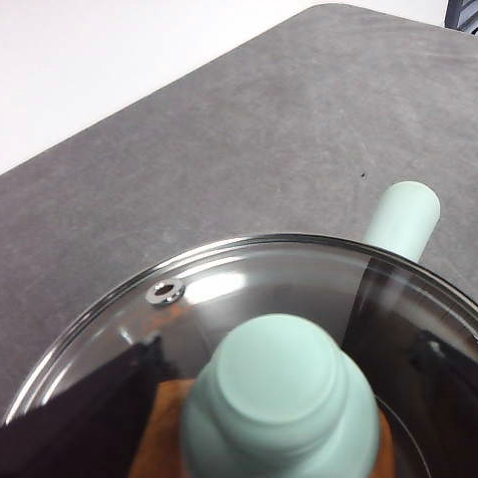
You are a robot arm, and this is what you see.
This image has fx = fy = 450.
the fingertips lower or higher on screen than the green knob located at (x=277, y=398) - higher
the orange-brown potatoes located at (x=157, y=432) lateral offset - left by 3 cm
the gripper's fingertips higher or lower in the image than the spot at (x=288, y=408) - higher
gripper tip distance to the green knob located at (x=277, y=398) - 3 cm
